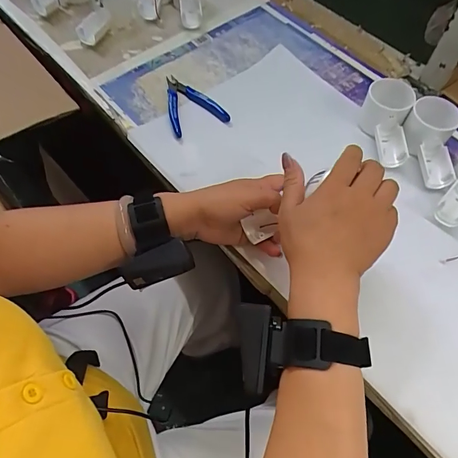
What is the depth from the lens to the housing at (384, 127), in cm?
50.6
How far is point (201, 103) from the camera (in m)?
0.54
